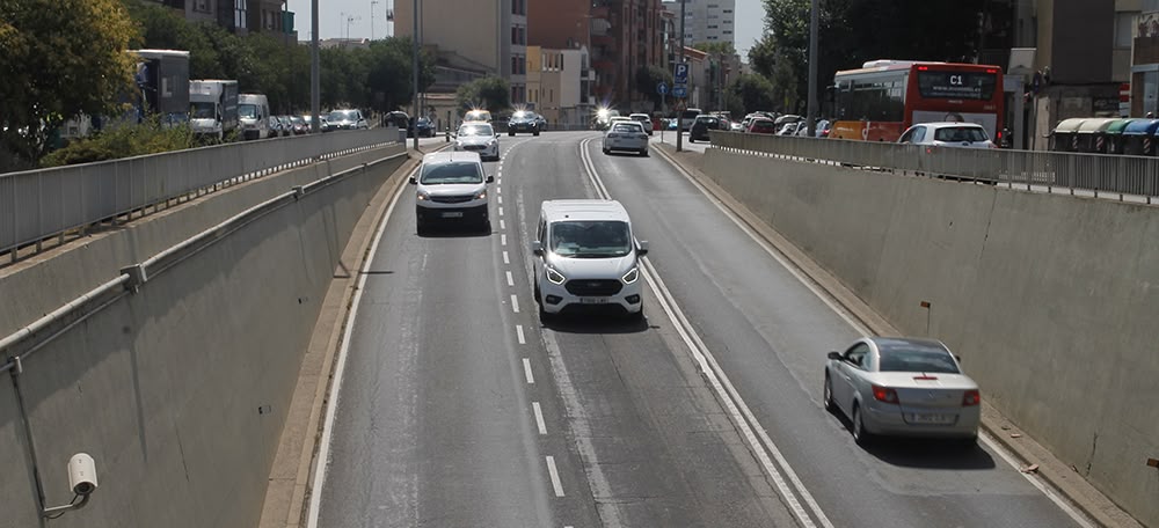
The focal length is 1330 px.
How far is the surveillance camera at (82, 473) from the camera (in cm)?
980.5
